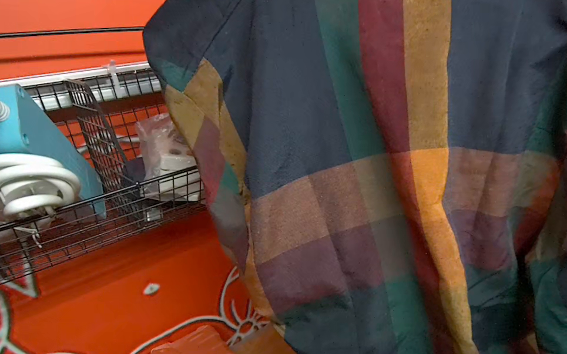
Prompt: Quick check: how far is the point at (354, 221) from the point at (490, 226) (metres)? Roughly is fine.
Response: 0.12m

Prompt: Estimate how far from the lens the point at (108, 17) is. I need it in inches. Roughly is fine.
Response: 19in

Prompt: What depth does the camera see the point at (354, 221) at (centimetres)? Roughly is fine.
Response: 34cm

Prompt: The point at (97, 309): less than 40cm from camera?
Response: No

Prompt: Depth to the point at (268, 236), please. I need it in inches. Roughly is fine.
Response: 13in

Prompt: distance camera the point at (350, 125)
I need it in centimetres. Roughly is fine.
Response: 34cm

